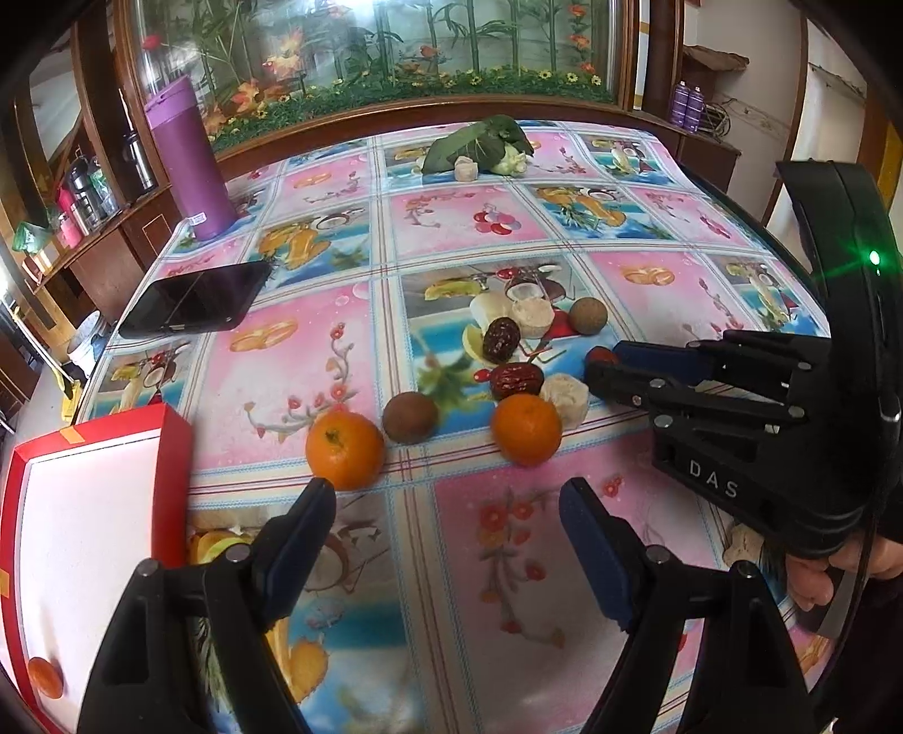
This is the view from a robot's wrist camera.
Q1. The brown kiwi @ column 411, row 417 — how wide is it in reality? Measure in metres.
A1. approximately 0.026 m

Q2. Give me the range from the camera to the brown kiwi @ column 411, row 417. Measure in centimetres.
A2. approximately 15.1 cm

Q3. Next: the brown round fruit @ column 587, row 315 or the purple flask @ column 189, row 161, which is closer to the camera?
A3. the brown round fruit

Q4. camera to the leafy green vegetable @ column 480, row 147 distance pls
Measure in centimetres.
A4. approximately 32.5 cm

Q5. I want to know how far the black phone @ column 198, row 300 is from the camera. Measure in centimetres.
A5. approximately 23.3 cm

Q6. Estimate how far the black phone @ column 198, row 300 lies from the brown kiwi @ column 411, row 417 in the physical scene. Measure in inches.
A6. approximately 9.0 in

